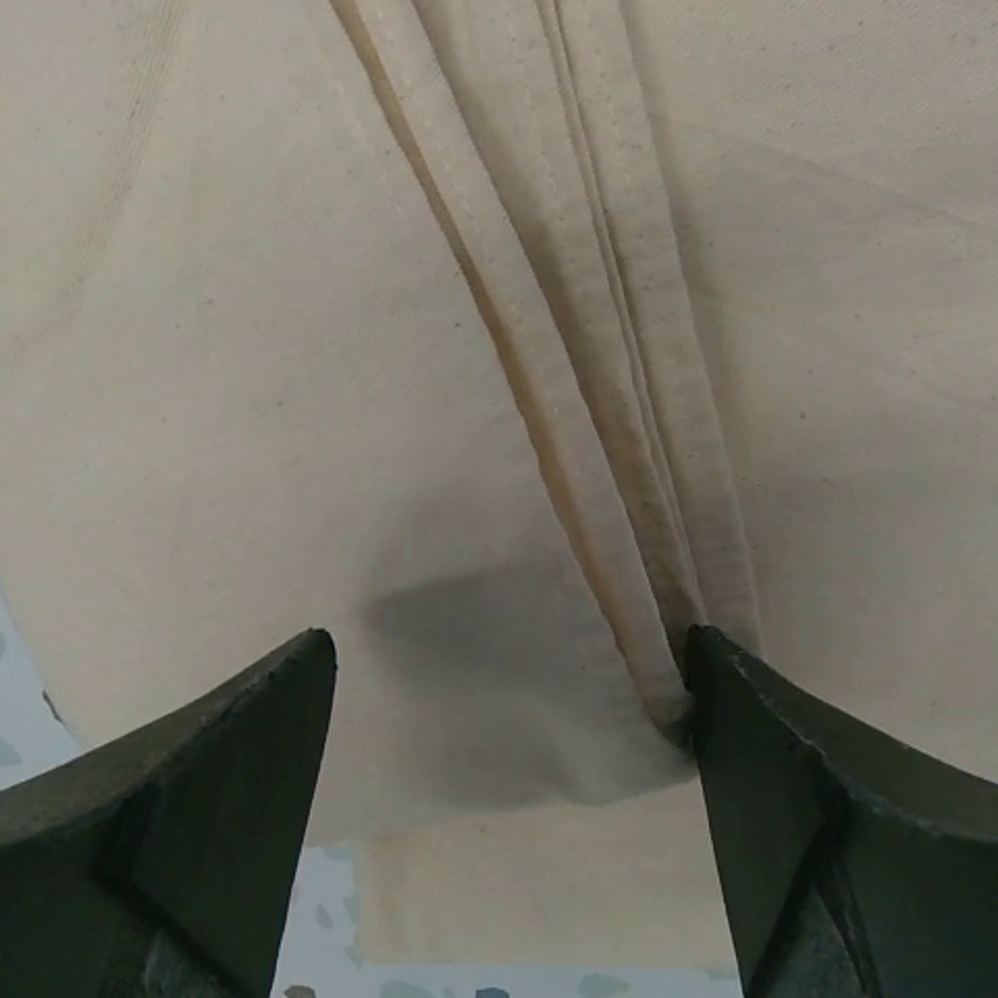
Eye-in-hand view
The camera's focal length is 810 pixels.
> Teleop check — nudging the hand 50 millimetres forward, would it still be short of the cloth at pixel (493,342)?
No
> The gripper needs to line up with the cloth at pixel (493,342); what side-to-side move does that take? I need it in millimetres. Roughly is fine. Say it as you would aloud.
Three millimetres to the left
